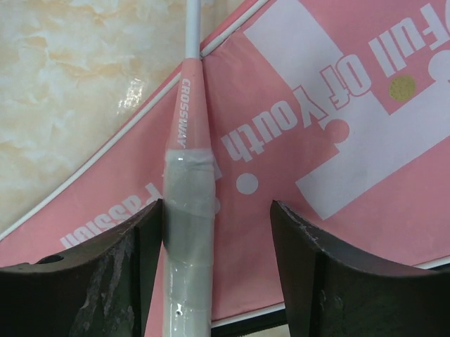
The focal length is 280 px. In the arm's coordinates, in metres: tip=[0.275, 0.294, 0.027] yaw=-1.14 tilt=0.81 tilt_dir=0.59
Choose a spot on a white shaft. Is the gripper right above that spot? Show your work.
White shaft: at (194, 31)
Spot straight below the gripper: (218, 208)
Offset right in the image ≈ -0.011 m
Offset up in the image ≈ 0.090 m
Image right, in the arm's axes = (cos(yaw), sin(yaw)) = (cos(-1.14), sin(-1.14)) = (0.418, -0.909)
Image up, in the arm's axes = (-sin(yaw), cos(yaw)) = (0.909, 0.418)
Move = offset right * image right + offset up * image up = -0.011 * (0.418, -0.909) + 0.090 * (0.909, 0.418) = (0.077, 0.048) m
Target = tip + move = (0.275, 0.294) + (0.077, 0.048) = (0.352, 0.342) m
Distance to move = sqrt(0.077^2 + 0.048^2) = 0.091 m
Lined up (within 0.02 m)? 0.091 >= 0.02, so no
